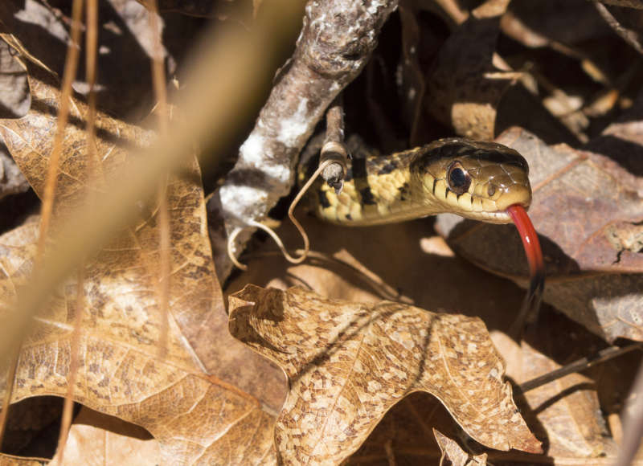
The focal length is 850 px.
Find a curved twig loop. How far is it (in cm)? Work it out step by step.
Pixel: (272, 231)
Endpoints: (236, 267), (336, 162)
Apparent span = √((336 - 236)² + (267 - 162)²) = 145 px
True span ≈ 2.4 cm
Distance from the camera = focal length × true span / apparent span = 850 × 2.4 / 145 = 14.1 cm
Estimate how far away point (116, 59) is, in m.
0.158
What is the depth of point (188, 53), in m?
0.161
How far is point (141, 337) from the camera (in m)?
0.131
